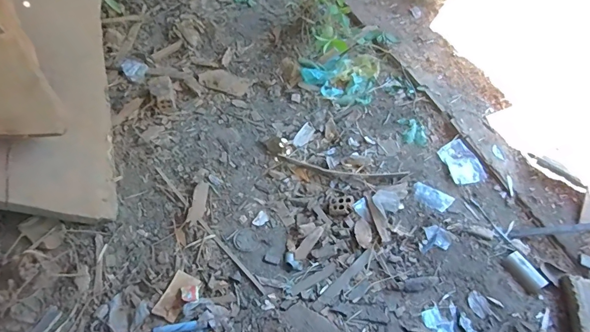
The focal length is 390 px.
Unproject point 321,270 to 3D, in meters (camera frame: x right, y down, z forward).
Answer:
(0.097, 0.376, 1.384)

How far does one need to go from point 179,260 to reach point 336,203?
2.058 feet

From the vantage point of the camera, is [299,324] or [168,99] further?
[168,99]

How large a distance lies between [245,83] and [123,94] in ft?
1.97

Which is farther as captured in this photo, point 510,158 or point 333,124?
point 333,124

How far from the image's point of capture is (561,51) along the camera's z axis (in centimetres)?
227.0

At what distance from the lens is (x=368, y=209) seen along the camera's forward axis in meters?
1.54

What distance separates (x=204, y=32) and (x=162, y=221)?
1.28 m

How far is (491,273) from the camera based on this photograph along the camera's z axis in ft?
4.46

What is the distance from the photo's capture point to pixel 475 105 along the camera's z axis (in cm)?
185.8

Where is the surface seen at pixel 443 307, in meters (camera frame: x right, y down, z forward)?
(0.515, 0.488, 1.318)

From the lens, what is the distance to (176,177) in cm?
160.4

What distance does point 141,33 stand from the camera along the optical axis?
7.494 ft

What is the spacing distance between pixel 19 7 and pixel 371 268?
185.3cm

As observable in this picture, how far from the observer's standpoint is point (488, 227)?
57.27 inches

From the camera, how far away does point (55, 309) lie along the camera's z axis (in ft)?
4.15

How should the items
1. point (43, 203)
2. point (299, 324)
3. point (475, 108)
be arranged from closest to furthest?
1. point (299, 324)
2. point (43, 203)
3. point (475, 108)

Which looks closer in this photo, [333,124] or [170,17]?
[333,124]

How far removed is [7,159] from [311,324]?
44.58 inches

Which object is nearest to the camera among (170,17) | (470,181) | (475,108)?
(470,181)

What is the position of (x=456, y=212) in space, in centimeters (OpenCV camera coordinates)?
(62.8, 18.1, 149.3)

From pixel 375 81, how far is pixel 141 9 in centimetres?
148.5

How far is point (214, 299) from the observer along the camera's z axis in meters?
1.29
